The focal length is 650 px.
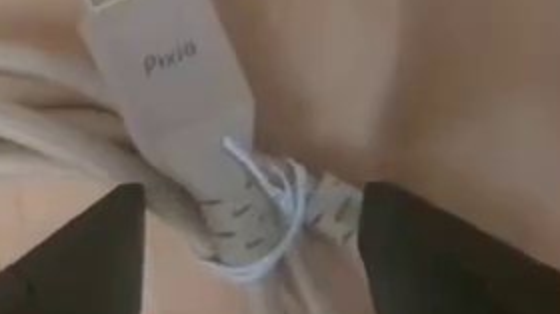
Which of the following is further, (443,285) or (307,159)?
(307,159)

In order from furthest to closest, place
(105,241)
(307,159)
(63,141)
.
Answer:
(307,159)
(63,141)
(105,241)

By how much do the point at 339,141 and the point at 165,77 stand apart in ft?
0.136

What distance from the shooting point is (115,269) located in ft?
0.249

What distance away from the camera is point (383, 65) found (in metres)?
0.110

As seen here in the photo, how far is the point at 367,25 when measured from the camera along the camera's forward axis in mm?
106

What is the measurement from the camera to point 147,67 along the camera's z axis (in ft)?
0.286

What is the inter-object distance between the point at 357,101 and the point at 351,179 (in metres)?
0.016

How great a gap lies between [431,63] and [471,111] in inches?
0.44

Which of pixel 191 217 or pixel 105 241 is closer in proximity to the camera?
pixel 105 241

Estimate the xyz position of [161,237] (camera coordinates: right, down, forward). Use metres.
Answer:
(-0.026, 0.017, 0.139)

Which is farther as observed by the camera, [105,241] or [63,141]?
[63,141]

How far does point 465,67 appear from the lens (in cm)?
10.8

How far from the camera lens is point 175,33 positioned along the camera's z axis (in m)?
0.087

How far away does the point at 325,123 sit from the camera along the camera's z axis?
4.64 inches

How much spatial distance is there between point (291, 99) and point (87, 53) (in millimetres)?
38

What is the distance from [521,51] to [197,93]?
5.2 centimetres

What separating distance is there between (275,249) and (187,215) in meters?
0.015

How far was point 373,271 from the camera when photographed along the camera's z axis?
0.106 m

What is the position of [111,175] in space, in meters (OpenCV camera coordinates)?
(-0.027, 0.003, 0.103)

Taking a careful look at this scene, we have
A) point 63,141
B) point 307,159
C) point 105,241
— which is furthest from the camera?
point 307,159

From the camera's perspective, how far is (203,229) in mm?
105

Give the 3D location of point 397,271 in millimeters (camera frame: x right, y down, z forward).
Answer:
(16, 16, 96)
